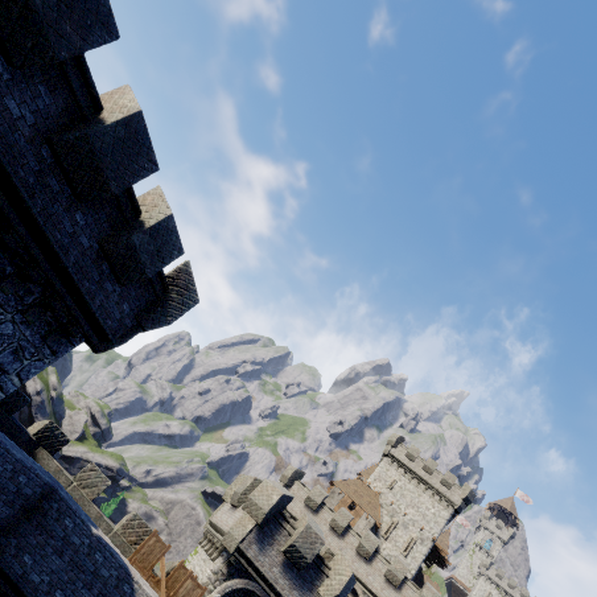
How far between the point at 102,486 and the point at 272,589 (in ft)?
30.9

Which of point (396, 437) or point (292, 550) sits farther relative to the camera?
point (396, 437)

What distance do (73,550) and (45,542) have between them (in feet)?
3.10

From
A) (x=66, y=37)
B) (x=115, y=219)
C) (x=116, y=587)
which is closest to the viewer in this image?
(x=66, y=37)

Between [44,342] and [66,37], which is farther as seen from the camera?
[44,342]

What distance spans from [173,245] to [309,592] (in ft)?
61.4

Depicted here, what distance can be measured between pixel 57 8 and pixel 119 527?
19230 mm

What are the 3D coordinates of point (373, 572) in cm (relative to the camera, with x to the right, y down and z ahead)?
(634, 2361, 3559)

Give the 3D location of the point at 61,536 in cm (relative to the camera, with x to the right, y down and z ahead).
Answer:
(-818, 821, 1396)

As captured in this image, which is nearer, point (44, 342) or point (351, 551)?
point (44, 342)

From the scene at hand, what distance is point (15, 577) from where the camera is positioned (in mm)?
13138

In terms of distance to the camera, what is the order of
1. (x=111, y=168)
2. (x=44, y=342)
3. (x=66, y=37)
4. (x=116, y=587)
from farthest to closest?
(x=116, y=587) > (x=44, y=342) > (x=111, y=168) > (x=66, y=37)

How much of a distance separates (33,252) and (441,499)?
178 feet

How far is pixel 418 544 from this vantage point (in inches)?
1887

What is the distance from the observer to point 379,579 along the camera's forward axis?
35272 millimetres

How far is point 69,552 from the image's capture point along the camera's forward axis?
13901mm

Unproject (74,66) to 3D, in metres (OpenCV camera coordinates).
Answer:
(-4.01, -4.11, 7.59)

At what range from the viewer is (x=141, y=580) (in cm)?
1470

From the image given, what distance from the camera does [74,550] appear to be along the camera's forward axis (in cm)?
1398

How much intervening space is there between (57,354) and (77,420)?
232 feet

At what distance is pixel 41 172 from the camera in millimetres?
7963

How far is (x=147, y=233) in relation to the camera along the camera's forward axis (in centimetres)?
994

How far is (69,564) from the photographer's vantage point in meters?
13.8
